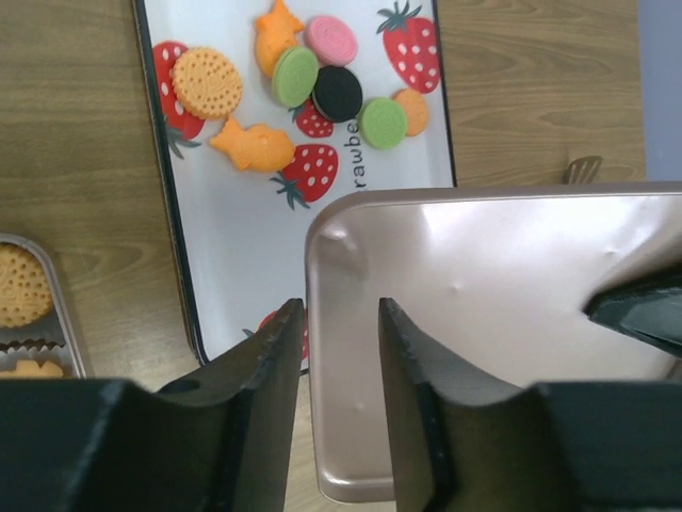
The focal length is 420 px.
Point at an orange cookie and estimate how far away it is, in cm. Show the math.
Position in the image: (207, 80)
Opposite edges: (207, 48), (207, 118)
Size in pixels = 118 - 48 = 70 px
Physical size: about 4.8 cm
Depth = focal length * physical size / size in pixels = 420 * 4.8 / 70 = 28.8 cm
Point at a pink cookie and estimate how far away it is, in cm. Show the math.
Position in the image: (330, 37)
Opposite edges: (311, 20), (351, 60)
Size in pixels = sqrt((351 - 311)^2 + (60 - 20)^2) = 57 px
Physical size: about 4.3 cm
Depth = focal length * physical size / size in pixels = 420 * 4.3 / 57 = 31.7 cm
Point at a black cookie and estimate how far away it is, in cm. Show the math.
Position in the image: (337, 93)
Opposite edges: (337, 67), (337, 122)
Size in pixels = 122 - 67 = 55 px
Physical size: about 4.4 cm
Depth = focal length * physical size / size in pixels = 420 * 4.4 / 55 = 33.6 cm
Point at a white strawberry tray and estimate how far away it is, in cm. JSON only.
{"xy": [240, 224], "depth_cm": 31.2}
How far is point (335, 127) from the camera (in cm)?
35.3
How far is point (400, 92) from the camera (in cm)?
37.9
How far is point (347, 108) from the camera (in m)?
0.348
